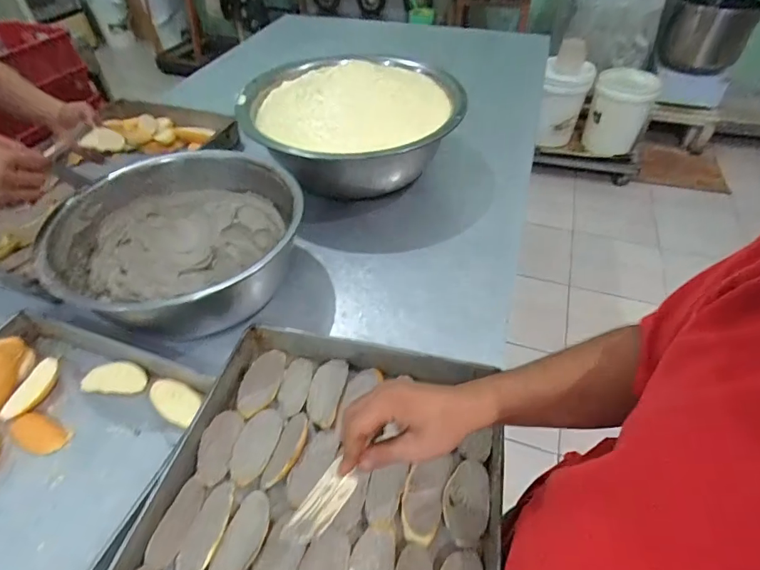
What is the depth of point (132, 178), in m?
0.678
